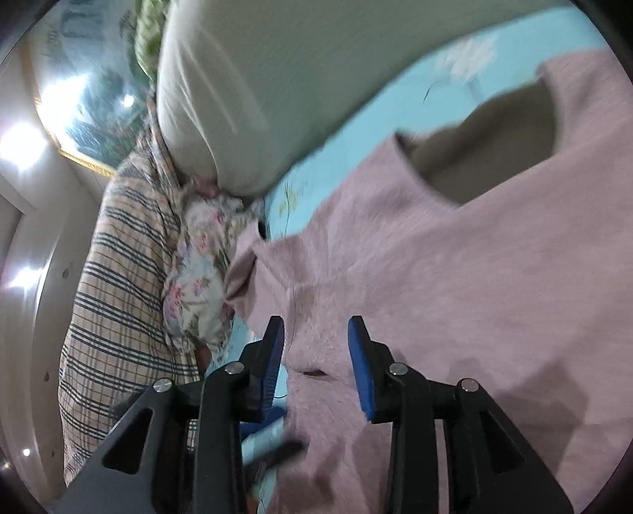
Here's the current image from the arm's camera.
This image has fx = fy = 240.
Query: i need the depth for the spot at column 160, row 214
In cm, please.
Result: ~52.8cm
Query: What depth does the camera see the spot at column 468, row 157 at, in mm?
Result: ~139mm
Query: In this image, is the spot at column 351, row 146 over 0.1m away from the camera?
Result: yes
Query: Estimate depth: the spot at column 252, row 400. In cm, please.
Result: ~6.7cm
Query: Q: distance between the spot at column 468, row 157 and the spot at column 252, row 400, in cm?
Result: ~19.2cm
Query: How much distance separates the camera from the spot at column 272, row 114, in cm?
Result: ~30.8cm
